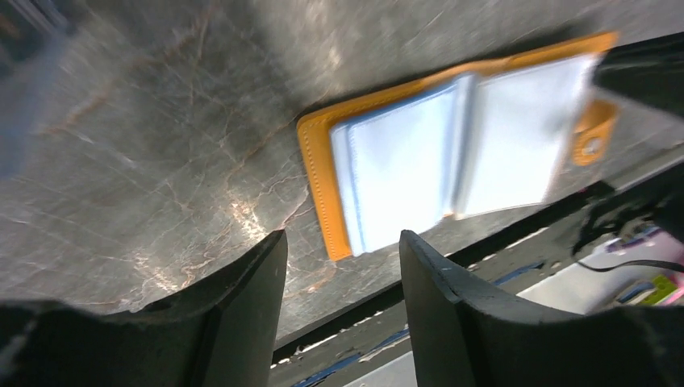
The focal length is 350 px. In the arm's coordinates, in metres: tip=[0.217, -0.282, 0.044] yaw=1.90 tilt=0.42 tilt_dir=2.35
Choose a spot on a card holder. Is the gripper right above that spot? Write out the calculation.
Card holder: pixel (317, 122)
Where the gripper would land: (319, 195)
Gap right in the image ≈ 0.000 m
Gap up in the image ≈ 0.041 m
Image right, in the arm's axes = (cos(yaw), sin(yaw)) = (cos(1.90), sin(1.90)) = (-0.323, 0.946)
Image up, in the arm's axes = (-sin(yaw), cos(yaw)) = (-0.946, -0.323)
Move = gap right × image right + gap up × image up = 0.000 × (-0.323, 0.946) + 0.041 × (-0.946, -0.323) = (-0.039, -0.013) m
Goal = tip + move = (0.217, -0.282) + (-0.039, -0.013) = (0.178, -0.295) m
Length of the move = √((-0.039)² + (-0.013)²) = 0.041 m
Lined up (within 0.02 m)? 0.041 ≥ 0.02, so no
